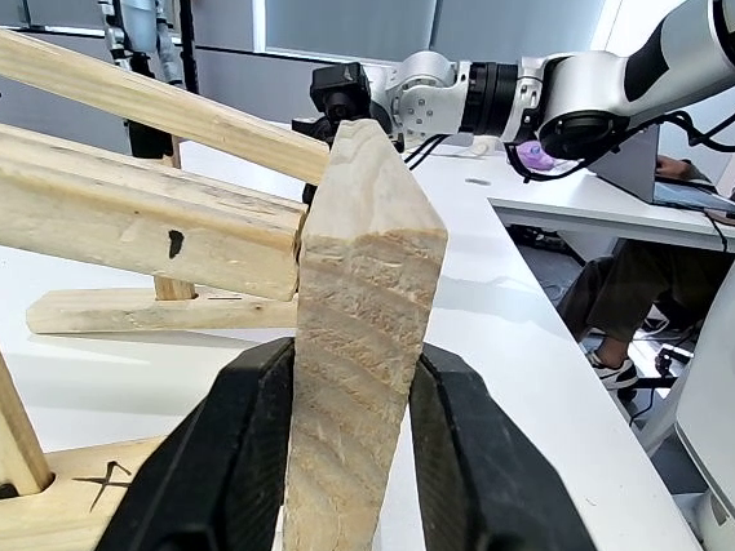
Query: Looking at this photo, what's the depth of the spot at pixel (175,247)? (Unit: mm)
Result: Around 119 mm.
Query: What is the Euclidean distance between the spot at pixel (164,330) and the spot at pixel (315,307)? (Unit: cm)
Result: approx 26.7 cm
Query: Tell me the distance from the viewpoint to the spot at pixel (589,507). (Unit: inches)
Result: It's roughly 8.2 in from the lens.
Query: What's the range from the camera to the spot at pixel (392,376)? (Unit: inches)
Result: 3.4 in or so.
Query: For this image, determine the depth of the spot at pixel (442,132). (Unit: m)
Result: It's 0.405 m away.
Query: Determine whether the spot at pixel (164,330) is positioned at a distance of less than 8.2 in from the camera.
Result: No
